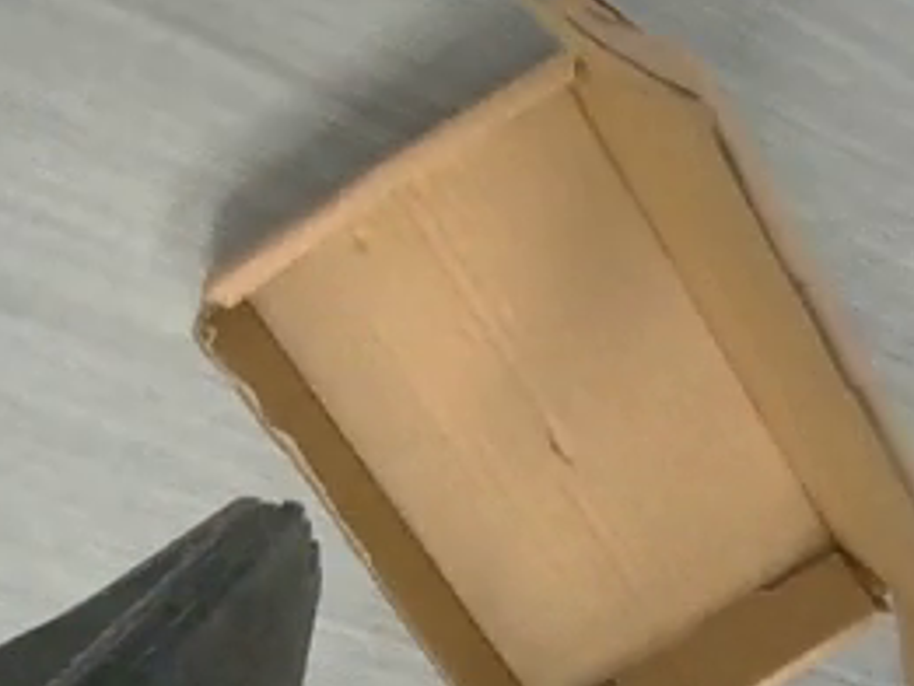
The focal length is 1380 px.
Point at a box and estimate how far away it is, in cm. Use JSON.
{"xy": [551, 362], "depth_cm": 29.8}
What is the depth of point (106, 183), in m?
0.262
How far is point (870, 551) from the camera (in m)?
0.297
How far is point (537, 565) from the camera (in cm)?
31.7
